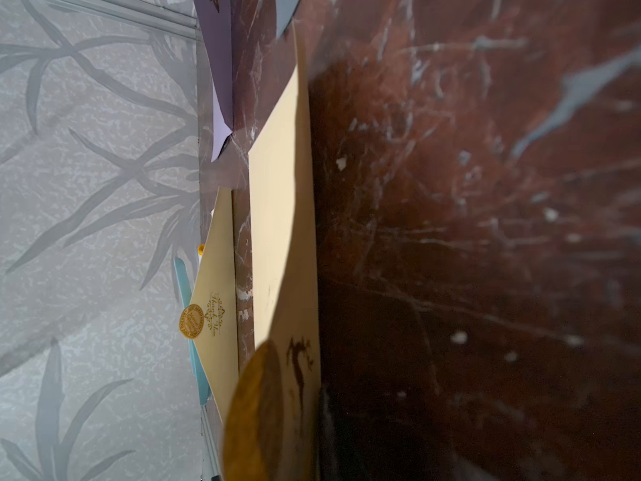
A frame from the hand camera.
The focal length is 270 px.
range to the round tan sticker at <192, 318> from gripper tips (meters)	0.15
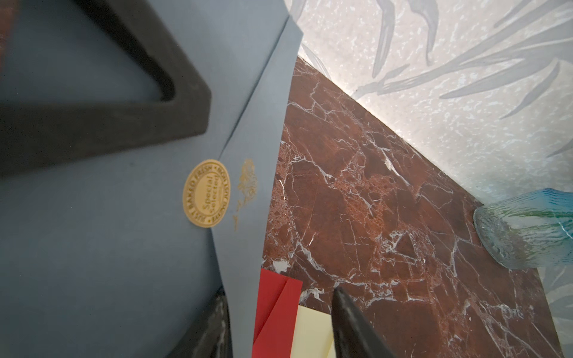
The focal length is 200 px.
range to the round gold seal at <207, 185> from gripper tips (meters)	0.06
